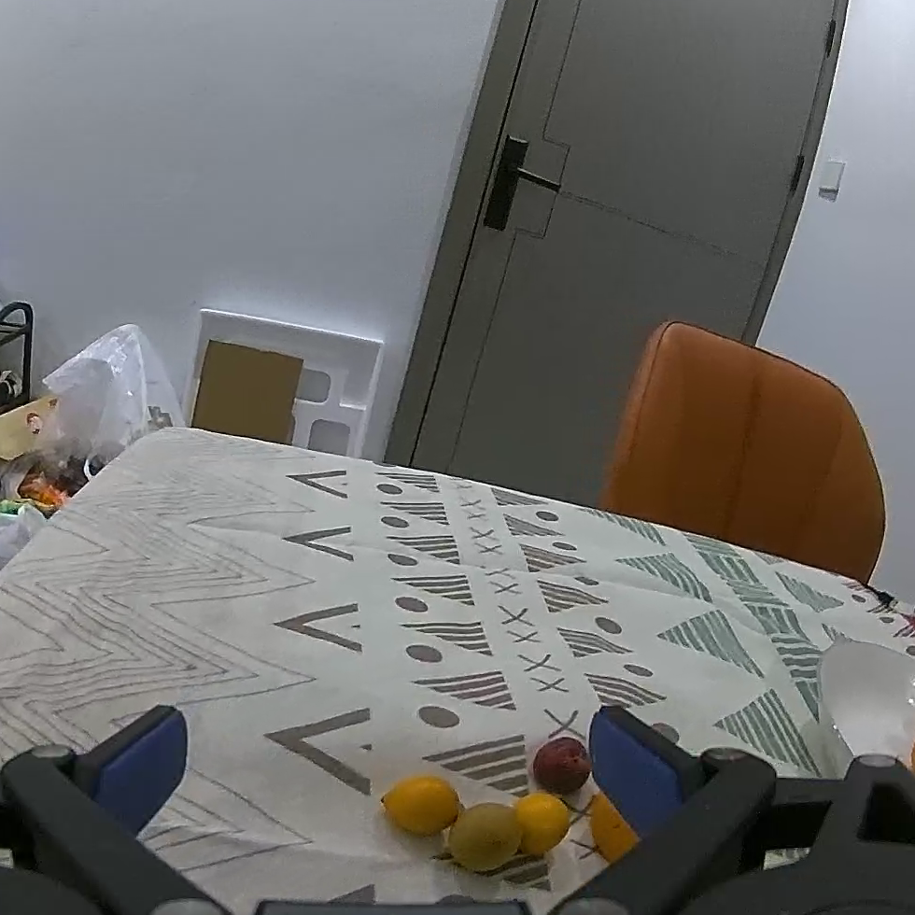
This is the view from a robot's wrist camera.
> The yellow lemon @ (421,805) width? (Unit: centimetres)
2.6 cm
> Now find how far the yellow lemon @ (421,805) is from the plate @ (877,695). (Unit: centimetres)
34.3 cm
> Is the dark red fruit @ (561,767) or the plate the nearer one?
The dark red fruit
> Please determine how far apart the green fruit @ (488,834) and the dark red fruit @ (561,767) are. (Unit: centimetres)
5.8 cm
